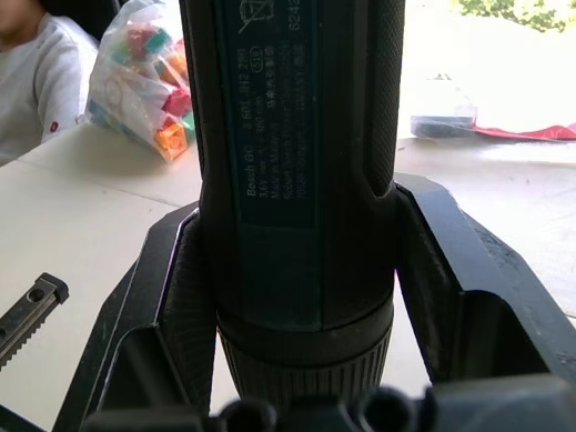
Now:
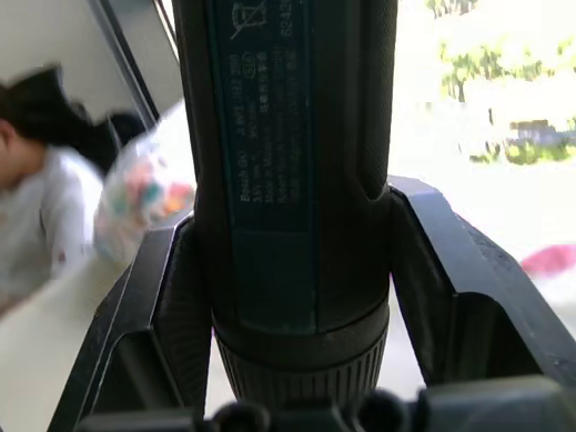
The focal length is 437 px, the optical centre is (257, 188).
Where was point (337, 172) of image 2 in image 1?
on the gripper
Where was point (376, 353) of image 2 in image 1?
on the gripper
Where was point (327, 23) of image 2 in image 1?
on the gripper
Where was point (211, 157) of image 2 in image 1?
on the gripper
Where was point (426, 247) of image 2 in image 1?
on the gripper
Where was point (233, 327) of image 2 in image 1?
on the gripper
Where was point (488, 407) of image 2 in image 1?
on the gripper
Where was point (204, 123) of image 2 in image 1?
on the gripper
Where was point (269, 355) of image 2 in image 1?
on the gripper
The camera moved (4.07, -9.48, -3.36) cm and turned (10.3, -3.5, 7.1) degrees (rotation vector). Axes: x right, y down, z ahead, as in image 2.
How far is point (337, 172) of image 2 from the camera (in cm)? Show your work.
Same point in image 1: it moves with the camera, so can't triangulate
Estimated depth ~ 6.7 cm
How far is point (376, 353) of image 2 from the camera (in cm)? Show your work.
Same point in image 1: it moves with the camera, so can't triangulate
Estimated depth ~ 8.8 cm
